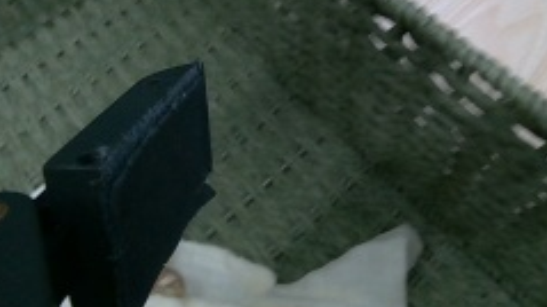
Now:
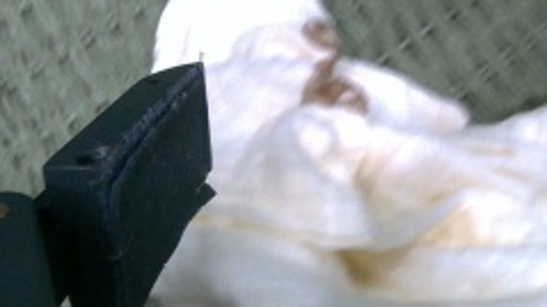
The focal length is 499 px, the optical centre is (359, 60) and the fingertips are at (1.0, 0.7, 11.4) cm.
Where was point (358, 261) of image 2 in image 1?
out of view
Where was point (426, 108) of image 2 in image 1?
[241, 275]
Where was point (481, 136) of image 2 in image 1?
[281, 296]
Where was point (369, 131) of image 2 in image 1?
out of view
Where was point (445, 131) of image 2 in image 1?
[254, 295]
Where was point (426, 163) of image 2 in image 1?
out of view
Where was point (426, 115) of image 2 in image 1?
[241, 282]
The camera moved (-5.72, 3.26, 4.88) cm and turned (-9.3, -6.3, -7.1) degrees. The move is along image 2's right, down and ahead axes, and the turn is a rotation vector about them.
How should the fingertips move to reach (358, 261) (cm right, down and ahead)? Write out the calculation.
Same point in image 1: out of view, so can't triangulate
Estimated depth ≈ 14.5 cm
Right of the camera = (x - centre x) × depth / focal length = (358 - 359) × 14.5 / 499 = 0.0 cm
Down from the camera = (y - centre y) × depth / focal length = (261 - 60) × 14.5 / 499 = 5.8 cm
Offset = (right, down, depth) - fingertips = (0.0, 5.8, 14.5) - (1.0, 0.7, 11.4) = (-1.0, 5.1, 3.1) cm
Would the fingertips close on that exact spot? no
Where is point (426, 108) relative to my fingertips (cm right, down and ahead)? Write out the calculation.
Same point in image 1: (241, 275)
Lens distortion: small
With the camera's turn undone = (241, 275) rotated by (9.3, 6.3, 7.1) degrees = (283, 170)
Disparity in x = 283 - 426 = -143 px
Pixels from centre = 283 - 359 = -76 px
Depth = (focal length × move right - pixels from centre × move ahead) / disparity = (499 × (-5.72) - (-76) × 4.88) / (-143) = (-2854.28 - (-370.88)) / (-143) = -2483.4 / (-143) = 17.4 cm
Right of the camera = (x - centre x) × depth / focal length = (426 - 359) × 17.4 / 499 = 2.3 cm
Down from the camera = (y - centre y) × depth / focal length = (108 - 60) × 17.4 / 499 = 1.7 cm
Offset = (right, down, depth) - fingertips = (2.3, 1.7, 17.4) - (1.0, 0.7, 11.4) = (1.3, 1.0, 6.0) cm
Would the fingertips close on that exact spot? no
